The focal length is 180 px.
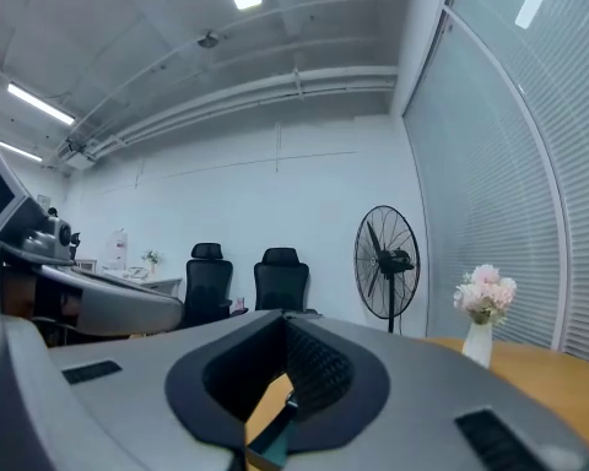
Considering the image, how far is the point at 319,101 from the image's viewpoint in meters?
2.033

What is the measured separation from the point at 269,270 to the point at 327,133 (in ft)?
5.478

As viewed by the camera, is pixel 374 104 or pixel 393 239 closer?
pixel 393 239

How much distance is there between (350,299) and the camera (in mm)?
1752

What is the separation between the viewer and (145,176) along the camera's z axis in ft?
8.172

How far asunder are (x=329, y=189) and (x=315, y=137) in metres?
0.668

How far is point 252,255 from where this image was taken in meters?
1.971

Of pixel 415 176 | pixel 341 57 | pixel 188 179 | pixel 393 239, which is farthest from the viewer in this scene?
pixel 188 179

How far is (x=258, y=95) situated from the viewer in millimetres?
1660

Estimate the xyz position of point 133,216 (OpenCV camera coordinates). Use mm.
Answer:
(-2688, -264, 2441)

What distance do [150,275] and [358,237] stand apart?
252.5cm

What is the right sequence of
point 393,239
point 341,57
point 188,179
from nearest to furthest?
1. point 393,239
2. point 341,57
3. point 188,179

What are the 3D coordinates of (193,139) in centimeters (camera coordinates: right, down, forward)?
(-154.3, -145.7, 235.1)

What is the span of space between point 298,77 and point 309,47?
68.3 centimetres

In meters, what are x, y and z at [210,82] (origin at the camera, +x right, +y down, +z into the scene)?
(-1.156, -2.121, 1.919)

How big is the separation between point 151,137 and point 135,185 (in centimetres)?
97.9

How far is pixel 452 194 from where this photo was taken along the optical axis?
101.7cm

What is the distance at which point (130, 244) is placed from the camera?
2.381m

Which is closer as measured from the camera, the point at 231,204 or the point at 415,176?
the point at 415,176

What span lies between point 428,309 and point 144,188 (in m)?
4.041

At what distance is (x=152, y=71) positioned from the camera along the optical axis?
168.2 cm

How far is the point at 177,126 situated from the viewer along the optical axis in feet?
6.532

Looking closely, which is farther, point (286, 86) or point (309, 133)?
point (309, 133)
